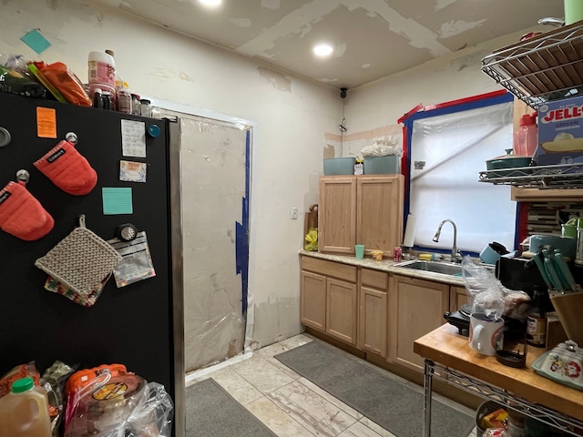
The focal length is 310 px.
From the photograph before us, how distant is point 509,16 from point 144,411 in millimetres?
3016

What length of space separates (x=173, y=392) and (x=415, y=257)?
2351 millimetres

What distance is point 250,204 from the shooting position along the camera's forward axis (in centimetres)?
285

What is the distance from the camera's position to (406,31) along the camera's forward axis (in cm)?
232

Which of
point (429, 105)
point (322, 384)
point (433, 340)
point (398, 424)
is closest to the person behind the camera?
point (433, 340)

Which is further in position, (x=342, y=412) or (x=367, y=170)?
(x=367, y=170)

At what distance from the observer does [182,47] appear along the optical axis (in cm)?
240

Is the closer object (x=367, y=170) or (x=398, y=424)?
(x=398, y=424)

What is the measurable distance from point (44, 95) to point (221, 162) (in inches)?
62.7

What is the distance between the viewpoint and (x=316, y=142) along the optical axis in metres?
3.39

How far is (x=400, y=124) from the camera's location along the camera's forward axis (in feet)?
10.2

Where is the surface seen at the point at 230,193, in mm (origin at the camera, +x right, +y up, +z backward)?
(-527, 218, -2701)

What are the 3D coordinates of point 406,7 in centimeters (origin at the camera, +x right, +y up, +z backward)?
(75, 138, -203)

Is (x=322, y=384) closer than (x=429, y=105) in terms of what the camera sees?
Yes

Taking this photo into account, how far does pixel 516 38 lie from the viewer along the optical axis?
2332 millimetres

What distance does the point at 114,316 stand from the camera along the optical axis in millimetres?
1171

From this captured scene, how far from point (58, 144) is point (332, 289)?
2.47 metres

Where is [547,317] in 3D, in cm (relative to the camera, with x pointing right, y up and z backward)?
(91, -35, -110)

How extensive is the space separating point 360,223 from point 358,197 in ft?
0.84

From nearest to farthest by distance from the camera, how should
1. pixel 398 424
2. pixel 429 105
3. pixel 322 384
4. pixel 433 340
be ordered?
pixel 433 340 → pixel 398 424 → pixel 322 384 → pixel 429 105

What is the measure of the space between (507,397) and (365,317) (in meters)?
1.77

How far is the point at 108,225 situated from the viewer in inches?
45.3

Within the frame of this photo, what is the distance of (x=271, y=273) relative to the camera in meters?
3.08
